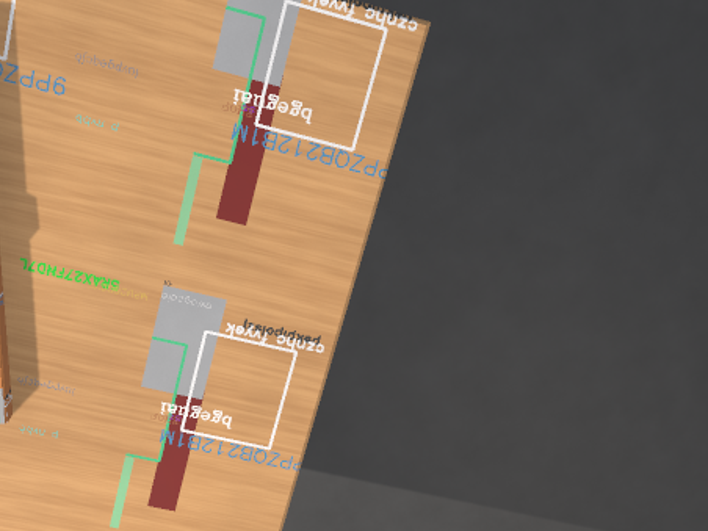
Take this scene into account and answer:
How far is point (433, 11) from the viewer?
108.9 centimetres

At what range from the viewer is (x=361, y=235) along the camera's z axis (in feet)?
1.451

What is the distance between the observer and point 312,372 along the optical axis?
0.461 meters

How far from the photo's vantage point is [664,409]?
127.9cm

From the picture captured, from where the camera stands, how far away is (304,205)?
1.428 ft

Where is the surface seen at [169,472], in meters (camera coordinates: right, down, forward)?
(-0.100, 0.112, 0.469)

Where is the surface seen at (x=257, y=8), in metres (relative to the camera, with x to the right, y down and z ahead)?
(-0.044, -0.118, 0.407)

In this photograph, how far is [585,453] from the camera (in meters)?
1.287

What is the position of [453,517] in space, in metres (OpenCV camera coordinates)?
(0.147, 0.374, 1.296)

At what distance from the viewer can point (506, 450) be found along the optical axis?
1.272 m

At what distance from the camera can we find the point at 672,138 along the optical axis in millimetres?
1165

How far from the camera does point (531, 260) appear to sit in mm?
1193
